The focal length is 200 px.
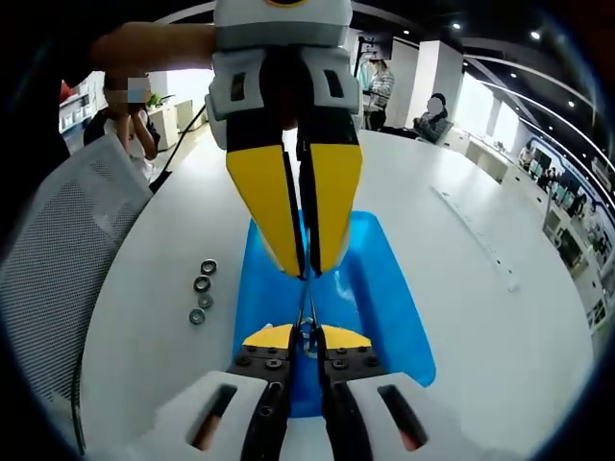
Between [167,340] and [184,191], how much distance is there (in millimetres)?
253

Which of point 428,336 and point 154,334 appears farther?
point 428,336

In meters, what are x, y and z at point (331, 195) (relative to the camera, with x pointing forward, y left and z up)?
(0.070, -0.007, 0.014)

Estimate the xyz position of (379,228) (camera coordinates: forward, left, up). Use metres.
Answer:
(0.184, -0.066, 0.006)

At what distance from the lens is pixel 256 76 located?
75mm

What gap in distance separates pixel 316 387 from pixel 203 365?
0.301 ft

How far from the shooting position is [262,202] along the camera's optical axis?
0.217ft

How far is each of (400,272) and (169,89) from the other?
5014 millimetres

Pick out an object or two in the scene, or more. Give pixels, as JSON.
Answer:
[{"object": "thin steel tweezers", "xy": [307, 303]}]

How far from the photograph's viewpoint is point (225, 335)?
146 mm

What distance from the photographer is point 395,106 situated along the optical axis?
332.9 centimetres

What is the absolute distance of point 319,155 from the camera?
0.228 feet

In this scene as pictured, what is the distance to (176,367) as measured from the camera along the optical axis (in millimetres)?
114

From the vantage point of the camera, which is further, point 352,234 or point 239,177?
point 352,234

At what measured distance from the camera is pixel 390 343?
0.451ft

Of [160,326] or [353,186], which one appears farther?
[160,326]

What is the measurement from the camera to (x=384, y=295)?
0.160 m

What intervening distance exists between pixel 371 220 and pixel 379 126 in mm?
2502
